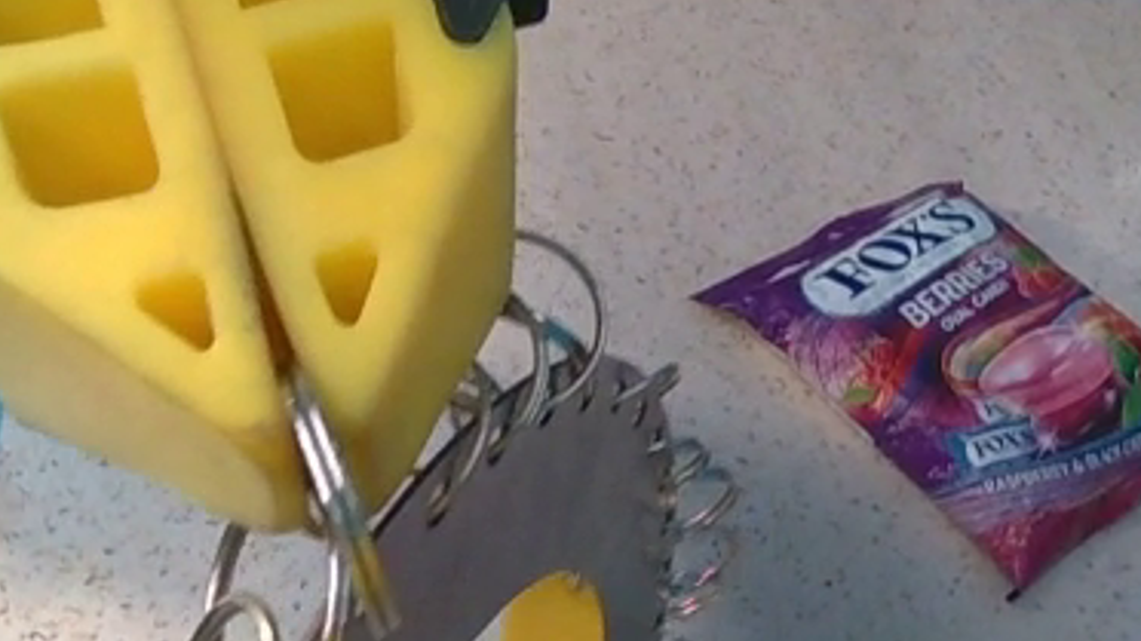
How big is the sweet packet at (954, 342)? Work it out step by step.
True size: about 16.1 cm
Edges: (826, 224), (1130, 505)
Apparent size = sqrt((1130 - 826)^2 + (505 - 224)^2) = 414 px
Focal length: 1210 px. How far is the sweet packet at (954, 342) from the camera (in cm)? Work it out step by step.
Distance from the camera = focal length * true size / apparent size = 1210 * 16.1 / 414 = 47.1 cm
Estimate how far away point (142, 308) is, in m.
0.09
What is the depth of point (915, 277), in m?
0.46
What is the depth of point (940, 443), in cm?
41.8
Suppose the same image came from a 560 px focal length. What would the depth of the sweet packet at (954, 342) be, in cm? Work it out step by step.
Distance from the camera = focal length * true size / apparent size = 560 * 16.1 / 414 = 21.8 cm
